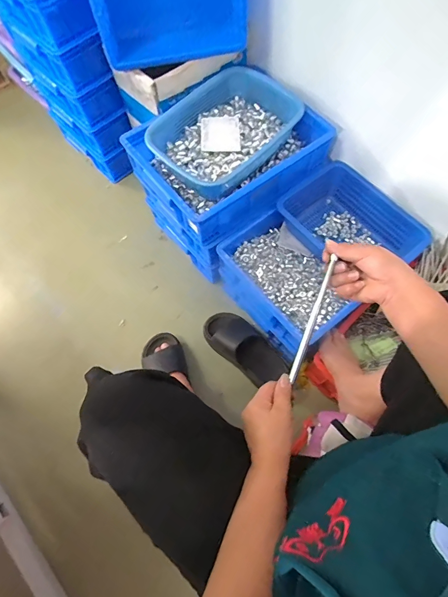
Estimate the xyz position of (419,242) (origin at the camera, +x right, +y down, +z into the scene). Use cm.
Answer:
(46.3, -13.2, 84.2)

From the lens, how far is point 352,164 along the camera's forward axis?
904 mm

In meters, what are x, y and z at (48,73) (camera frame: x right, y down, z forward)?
(-0.453, -0.580, 0.915)

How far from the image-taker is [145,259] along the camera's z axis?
105.9 cm

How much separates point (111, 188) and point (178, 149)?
1.517ft

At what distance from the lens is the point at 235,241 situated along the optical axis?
867 mm

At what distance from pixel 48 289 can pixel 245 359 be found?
63.5 centimetres

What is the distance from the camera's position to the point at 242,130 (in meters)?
0.870

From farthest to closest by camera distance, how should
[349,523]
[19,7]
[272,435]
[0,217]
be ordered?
[0,217]
[19,7]
[272,435]
[349,523]

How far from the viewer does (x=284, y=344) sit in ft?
2.715

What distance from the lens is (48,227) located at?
3.836 feet

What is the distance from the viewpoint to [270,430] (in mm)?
453

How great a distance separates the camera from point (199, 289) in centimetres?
100.1

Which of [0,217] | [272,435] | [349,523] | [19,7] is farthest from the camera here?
[0,217]

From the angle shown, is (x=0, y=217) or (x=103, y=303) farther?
(x=0, y=217)

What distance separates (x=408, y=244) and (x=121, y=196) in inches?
34.65

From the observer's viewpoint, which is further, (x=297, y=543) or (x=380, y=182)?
(x=380, y=182)

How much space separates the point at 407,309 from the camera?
0.453 metres

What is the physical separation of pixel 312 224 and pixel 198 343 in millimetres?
433

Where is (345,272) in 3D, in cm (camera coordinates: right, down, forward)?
(17.4, -3.7, 50.8)

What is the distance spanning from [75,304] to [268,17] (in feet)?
2.873

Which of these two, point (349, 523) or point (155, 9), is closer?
point (349, 523)

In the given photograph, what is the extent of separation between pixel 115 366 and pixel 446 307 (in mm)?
744
